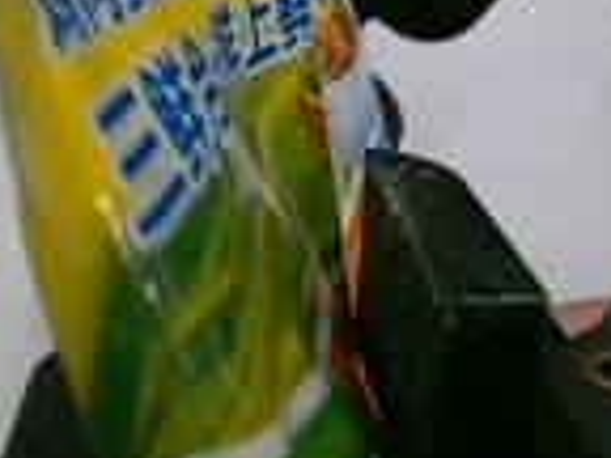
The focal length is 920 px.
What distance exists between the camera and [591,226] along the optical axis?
42.5 centimetres

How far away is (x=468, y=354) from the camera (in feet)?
0.254

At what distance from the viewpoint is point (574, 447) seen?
0.070m

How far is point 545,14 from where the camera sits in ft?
1.581

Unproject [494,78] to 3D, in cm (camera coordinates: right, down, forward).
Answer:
(8.7, -7.1, 44.2)

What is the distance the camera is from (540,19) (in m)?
0.478

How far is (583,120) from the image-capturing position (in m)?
0.457

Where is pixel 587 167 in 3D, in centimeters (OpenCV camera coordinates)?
(13.0, -2.9, 44.3)

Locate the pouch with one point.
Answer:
(205, 133)

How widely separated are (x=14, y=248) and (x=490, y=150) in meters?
0.220

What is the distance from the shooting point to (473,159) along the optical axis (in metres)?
0.409

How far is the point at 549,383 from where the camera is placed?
0.249 ft
